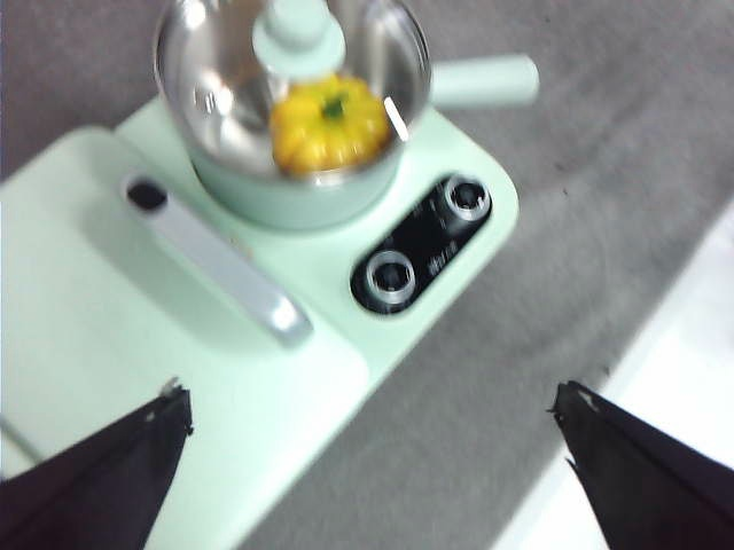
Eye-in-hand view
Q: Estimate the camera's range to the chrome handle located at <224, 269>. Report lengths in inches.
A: 11.2 in
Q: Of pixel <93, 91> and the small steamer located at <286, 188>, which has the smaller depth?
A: the small steamer located at <286, 188>
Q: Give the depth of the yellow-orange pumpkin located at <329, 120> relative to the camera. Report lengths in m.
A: 0.325 m
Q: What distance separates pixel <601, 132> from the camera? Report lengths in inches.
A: 19.5 in
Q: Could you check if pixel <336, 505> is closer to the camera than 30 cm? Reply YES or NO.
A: NO
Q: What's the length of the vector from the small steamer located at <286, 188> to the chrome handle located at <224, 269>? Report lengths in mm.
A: 56 mm
